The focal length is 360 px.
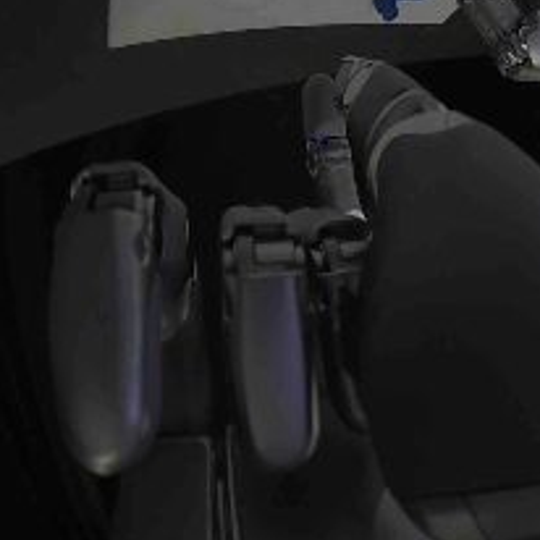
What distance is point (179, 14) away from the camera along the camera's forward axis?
214 millimetres

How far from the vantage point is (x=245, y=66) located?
0.316 metres

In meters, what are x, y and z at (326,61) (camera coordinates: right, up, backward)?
(0.057, 0.189, -0.372)

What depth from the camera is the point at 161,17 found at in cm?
20.9

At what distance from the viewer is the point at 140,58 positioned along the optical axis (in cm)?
24.5

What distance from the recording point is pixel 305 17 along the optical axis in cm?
27.0

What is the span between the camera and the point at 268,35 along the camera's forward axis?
0.920 feet

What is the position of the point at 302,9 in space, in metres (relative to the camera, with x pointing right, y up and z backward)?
(0.017, 0.168, -0.257)

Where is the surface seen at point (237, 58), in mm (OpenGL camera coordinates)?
(-36, 146, -297)

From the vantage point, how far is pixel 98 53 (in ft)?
0.725

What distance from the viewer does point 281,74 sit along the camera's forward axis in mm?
361

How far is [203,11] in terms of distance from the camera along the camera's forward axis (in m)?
0.220
